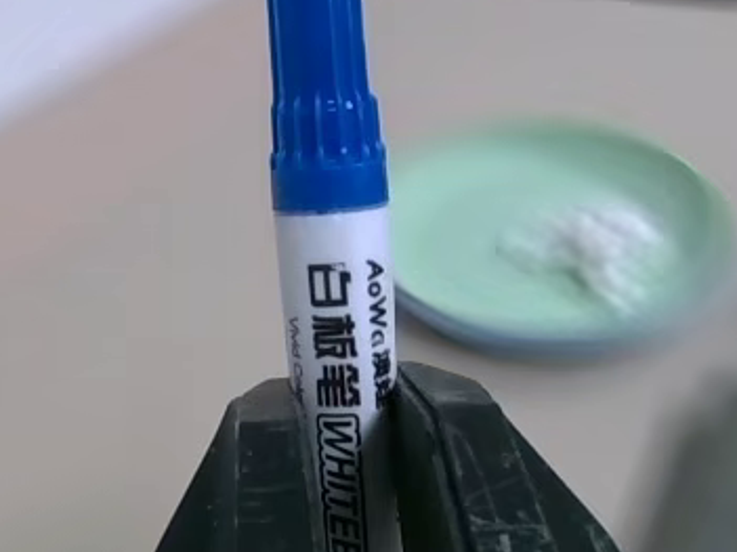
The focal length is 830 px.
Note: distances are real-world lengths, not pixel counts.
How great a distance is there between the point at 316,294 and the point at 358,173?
0.045 feet

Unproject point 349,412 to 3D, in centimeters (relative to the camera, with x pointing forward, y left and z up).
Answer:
(9.2, 0.2, -1.5)

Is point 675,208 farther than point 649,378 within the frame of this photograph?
Yes

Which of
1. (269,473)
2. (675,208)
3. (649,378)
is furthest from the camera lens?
(675,208)

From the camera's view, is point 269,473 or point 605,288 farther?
point 605,288

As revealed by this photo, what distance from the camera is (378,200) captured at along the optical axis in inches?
3.53

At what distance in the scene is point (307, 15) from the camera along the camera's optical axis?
87 millimetres

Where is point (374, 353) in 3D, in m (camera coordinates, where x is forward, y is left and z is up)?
(0.092, -0.001, -0.009)

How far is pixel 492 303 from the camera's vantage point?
16.45 inches

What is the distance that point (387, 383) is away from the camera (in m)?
0.093

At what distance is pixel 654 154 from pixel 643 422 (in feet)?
0.642

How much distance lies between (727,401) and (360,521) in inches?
12.73

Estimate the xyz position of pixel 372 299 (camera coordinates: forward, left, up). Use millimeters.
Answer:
(91, 0, -3)

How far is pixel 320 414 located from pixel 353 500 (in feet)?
0.036

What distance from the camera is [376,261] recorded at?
0.090m

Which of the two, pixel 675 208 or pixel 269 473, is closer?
pixel 269 473

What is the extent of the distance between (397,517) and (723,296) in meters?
0.372

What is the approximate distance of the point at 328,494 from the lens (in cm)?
9.3

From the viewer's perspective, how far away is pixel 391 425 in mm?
93

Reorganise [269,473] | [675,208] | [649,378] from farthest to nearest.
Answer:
[675,208], [649,378], [269,473]

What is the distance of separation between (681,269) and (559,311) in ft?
0.222

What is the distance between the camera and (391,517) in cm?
9.5

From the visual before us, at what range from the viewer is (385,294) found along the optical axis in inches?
3.62
